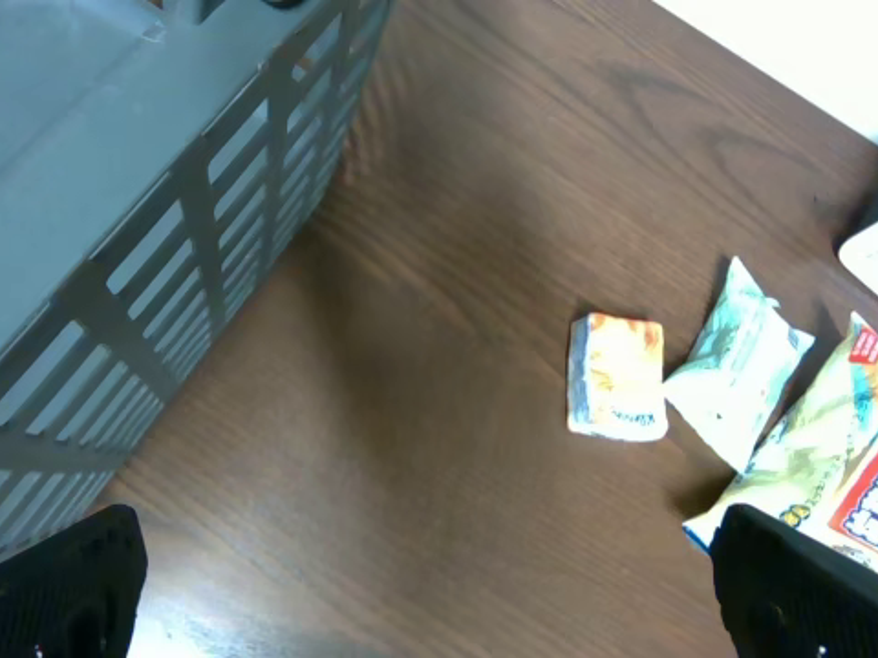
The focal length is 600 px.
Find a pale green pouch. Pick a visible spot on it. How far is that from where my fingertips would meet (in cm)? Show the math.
Where the fingertips would meet: pixel (417, 540), depth ≈ 9.5 cm
Pale green pouch: pixel (725, 386), depth ≈ 37.2 cm
Ahead = object depth − fingertip depth = 37.2 − 9.5 = 27.7 cm
Right of the fingertips ≈ 19.1 cm
Down from the fingertips ≈ 0.2 cm
Straight-line distance = √(ahead² + right² + down²) = √(27.7² + 19.1² + 0.2²) = 33.6 cm
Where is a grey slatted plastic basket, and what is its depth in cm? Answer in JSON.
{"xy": [99, 381], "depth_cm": 16.1}
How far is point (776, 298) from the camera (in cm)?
44.1
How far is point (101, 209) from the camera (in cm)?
8.5
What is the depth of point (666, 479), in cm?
38.1
